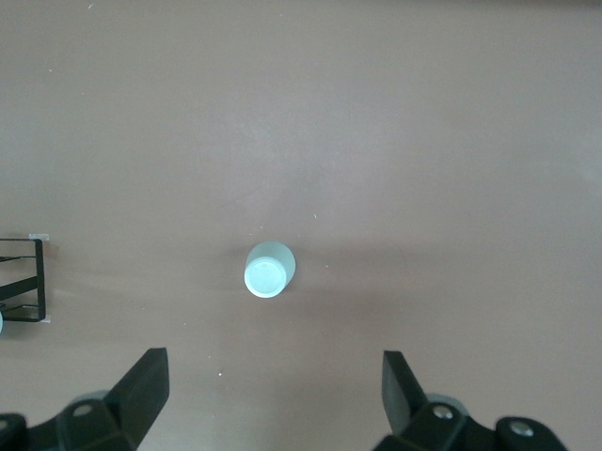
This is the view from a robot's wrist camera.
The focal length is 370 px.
Is the light blue cup at (x=270, y=260) located on the left relative to the gripper in this image? Return a boolean. -> True
how far is the light blue cup at (x=270, y=260) in front of gripper along the direction its pointing
Report lengths in centimeters. -> 32.1 cm.
